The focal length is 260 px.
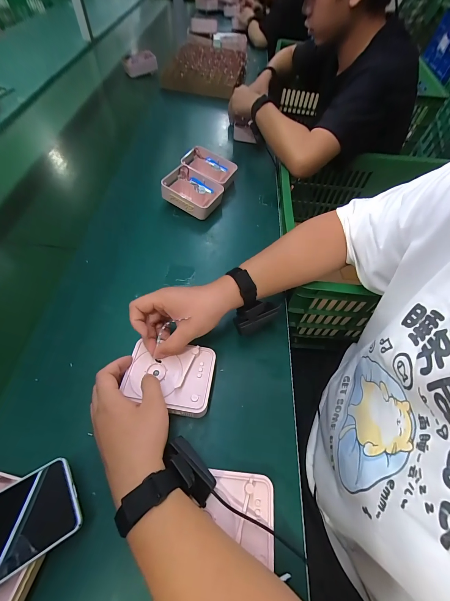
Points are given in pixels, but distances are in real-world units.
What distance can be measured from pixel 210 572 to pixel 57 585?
0.204 metres

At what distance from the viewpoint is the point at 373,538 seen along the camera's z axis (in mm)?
261

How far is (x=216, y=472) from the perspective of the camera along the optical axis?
0.319 m

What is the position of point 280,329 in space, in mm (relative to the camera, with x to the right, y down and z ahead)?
(100, 51, 461)

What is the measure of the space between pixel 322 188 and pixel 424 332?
0.625 metres

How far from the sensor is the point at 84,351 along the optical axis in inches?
18.80

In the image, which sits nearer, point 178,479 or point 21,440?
point 178,479

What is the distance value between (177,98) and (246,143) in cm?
34.5

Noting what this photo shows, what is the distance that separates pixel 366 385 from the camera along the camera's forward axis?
1.225ft

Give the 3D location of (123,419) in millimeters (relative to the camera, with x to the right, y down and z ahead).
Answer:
(-115, 135, 294)

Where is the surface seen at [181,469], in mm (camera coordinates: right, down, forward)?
(-48, 186, 283)

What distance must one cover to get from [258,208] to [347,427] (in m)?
0.508

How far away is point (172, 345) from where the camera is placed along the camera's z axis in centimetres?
36.3

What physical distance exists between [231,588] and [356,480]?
6.97 inches

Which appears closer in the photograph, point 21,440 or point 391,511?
point 391,511

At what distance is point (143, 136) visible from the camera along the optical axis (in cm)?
100.4

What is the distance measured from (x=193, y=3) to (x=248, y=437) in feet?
7.895

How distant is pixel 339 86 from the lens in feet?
2.099

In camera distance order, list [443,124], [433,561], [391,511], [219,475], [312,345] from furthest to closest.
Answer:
[443,124]
[312,345]
[219,475]
[391,511]
[433,561]

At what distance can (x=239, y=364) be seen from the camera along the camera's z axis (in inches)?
17.19

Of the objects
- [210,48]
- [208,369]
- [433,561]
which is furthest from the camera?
[210,48]

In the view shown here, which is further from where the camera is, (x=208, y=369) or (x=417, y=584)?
(x=208, y=369)

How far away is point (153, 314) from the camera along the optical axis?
1.271ft
